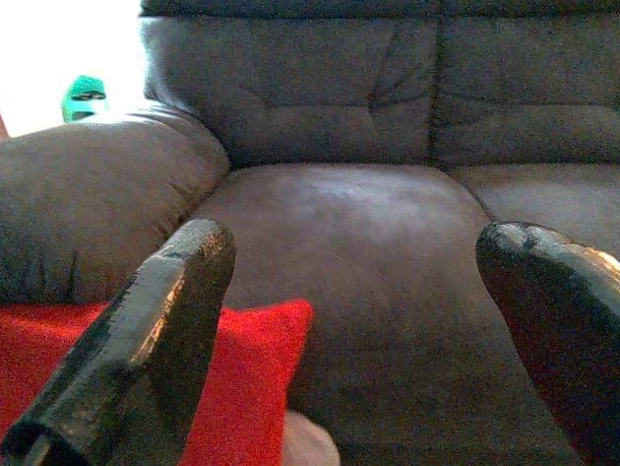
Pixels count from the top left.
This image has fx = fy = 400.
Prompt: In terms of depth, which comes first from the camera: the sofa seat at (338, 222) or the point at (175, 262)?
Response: The point at (175, 262).

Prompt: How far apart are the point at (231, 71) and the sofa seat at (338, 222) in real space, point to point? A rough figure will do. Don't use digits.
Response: Four hundred fifty-seven millimetres.

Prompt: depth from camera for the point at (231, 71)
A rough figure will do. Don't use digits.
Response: Eight hundred six millimetres.

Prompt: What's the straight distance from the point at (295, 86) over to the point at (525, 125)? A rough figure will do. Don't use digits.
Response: Four hundred ninety-six millimetres.

